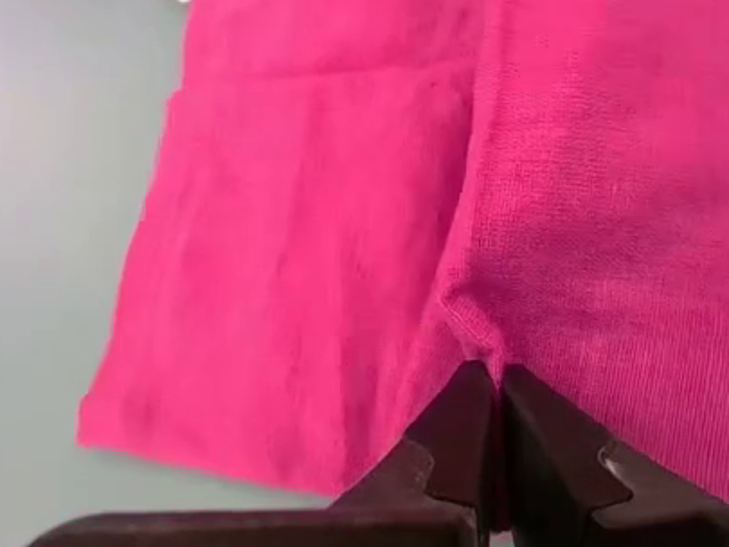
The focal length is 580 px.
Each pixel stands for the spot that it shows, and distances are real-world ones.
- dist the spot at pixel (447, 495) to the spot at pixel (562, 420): 26 mm
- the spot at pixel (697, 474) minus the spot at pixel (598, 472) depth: 40 mm
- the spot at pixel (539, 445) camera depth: 72 mm
